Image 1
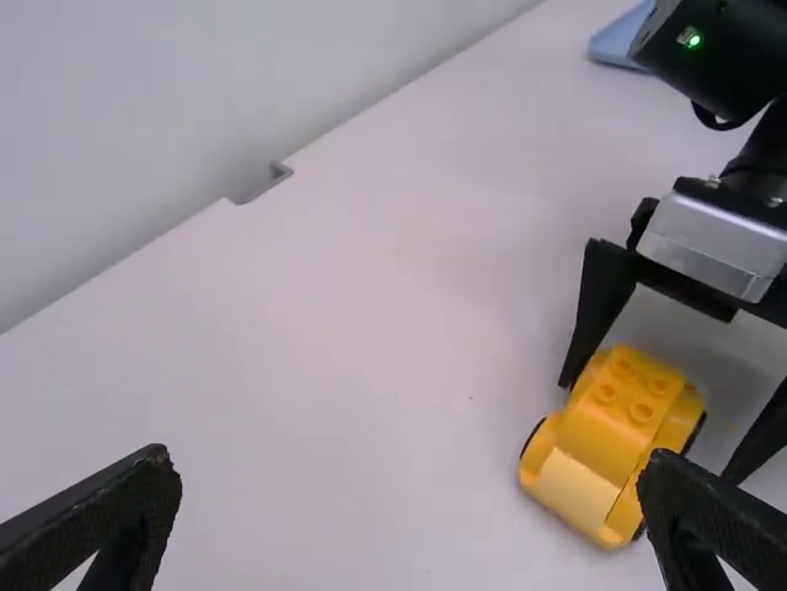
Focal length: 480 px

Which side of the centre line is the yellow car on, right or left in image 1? Right.
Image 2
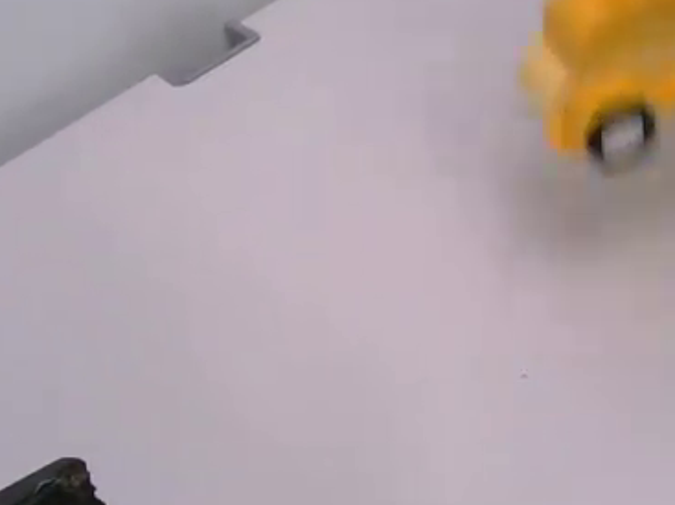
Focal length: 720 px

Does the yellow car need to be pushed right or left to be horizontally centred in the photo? Left.
